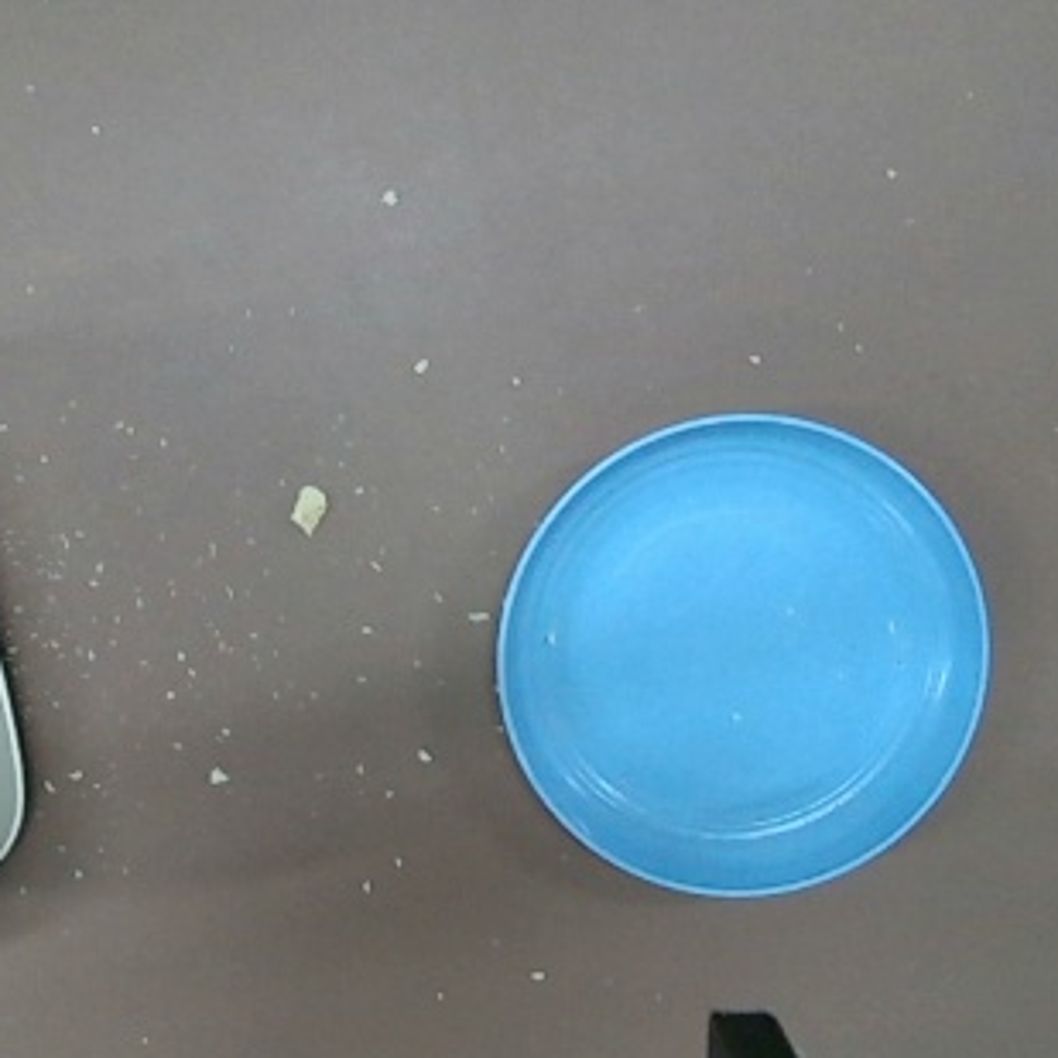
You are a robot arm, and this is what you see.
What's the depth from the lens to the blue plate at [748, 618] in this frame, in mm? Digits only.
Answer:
551
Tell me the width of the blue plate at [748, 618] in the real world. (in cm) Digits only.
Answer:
19.7
